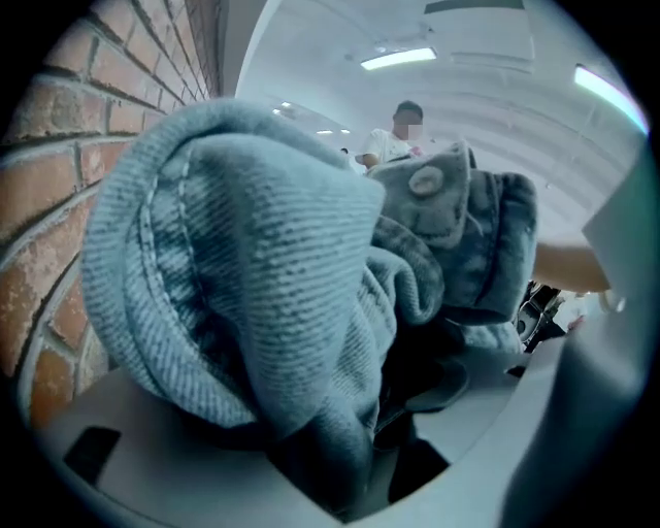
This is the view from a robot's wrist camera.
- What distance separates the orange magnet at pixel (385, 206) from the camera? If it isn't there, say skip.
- skip
- Please report the distance between the lens and the clothes at pixel (258, 269). If it isn't there, say skip.
- Approx. 1.9 in
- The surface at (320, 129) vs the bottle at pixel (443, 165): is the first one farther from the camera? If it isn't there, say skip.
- skip
